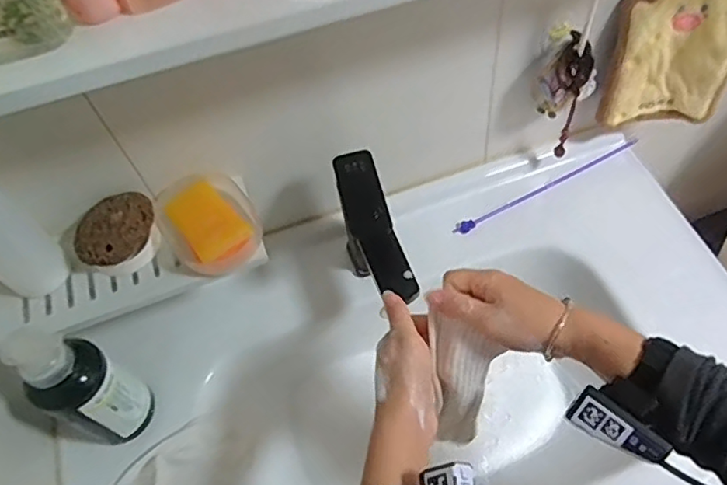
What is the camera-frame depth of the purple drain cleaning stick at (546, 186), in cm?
76.8
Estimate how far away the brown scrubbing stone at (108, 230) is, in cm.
56.7
